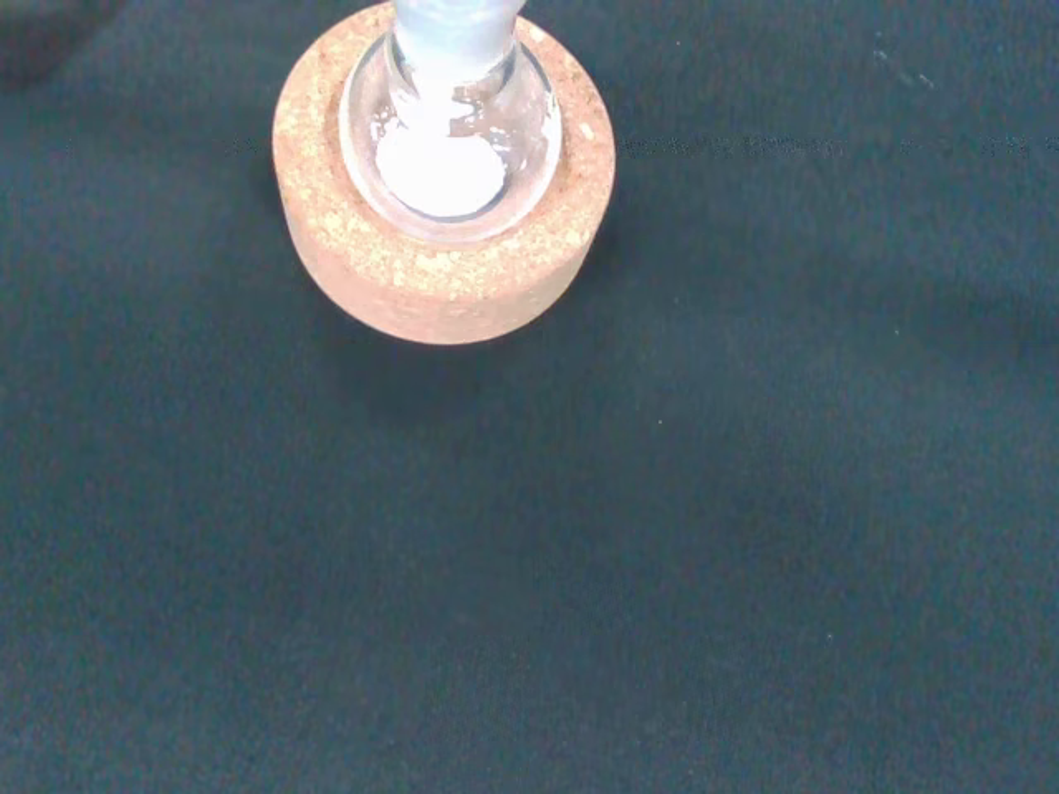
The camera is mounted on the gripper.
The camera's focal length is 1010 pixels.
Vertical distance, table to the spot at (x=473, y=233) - 28 mm
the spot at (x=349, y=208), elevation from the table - 30 mm
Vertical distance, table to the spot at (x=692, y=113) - 0 mm
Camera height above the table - 237 mm
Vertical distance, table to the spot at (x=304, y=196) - 30 mm
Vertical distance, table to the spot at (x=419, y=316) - 16 mm
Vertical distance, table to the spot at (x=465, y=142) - 41 mm
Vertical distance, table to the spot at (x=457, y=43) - 75 mm
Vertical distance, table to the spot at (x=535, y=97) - 42 mm
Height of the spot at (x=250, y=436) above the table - 0 mm
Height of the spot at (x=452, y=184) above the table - 33 mm
